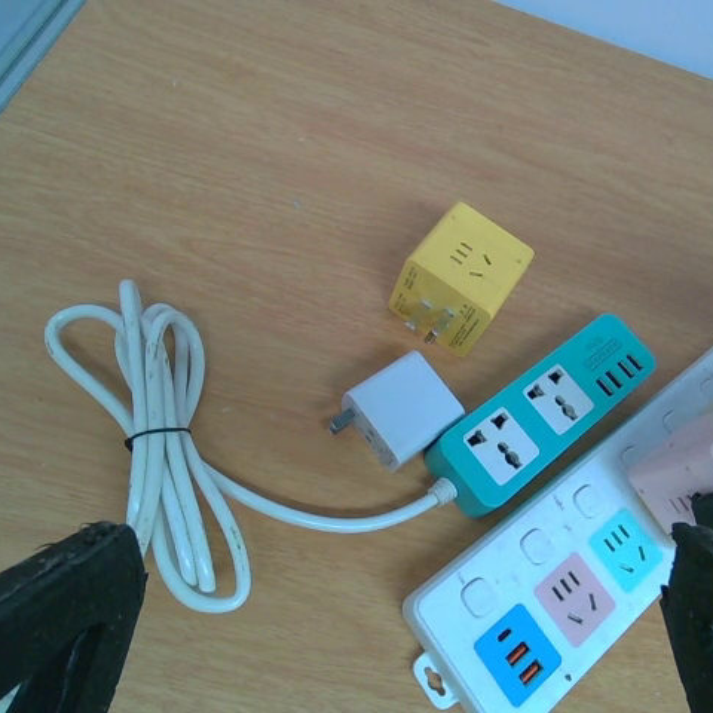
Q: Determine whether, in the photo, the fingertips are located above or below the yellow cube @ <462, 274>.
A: In the photo, the fingertips are below the yellow cube @ <462, 274>.
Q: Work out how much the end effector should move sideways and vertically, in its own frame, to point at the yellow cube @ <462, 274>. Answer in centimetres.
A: It's 3.3 cm right and 3.2 cm down.
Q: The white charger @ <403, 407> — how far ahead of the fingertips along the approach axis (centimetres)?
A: 20.4 cm forward.
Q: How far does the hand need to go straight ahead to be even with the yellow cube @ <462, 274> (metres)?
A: I'd say 0.246 m.
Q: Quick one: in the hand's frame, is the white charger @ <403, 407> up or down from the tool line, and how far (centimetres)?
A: Move the gripper 9.6 cm down.
